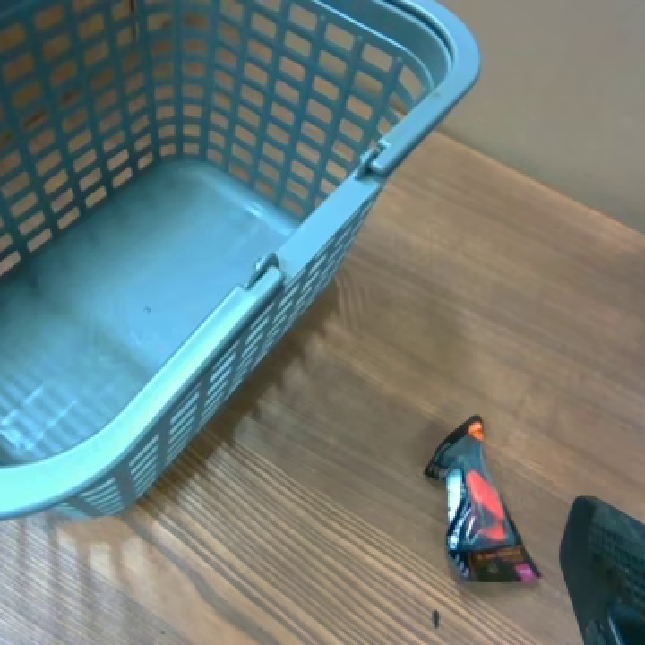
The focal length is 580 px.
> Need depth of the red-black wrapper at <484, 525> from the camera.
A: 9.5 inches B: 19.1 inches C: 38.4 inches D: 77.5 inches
B
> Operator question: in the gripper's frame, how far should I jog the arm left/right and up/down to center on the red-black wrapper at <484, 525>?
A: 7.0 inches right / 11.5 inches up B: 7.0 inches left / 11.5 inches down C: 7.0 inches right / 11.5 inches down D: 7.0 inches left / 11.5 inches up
C
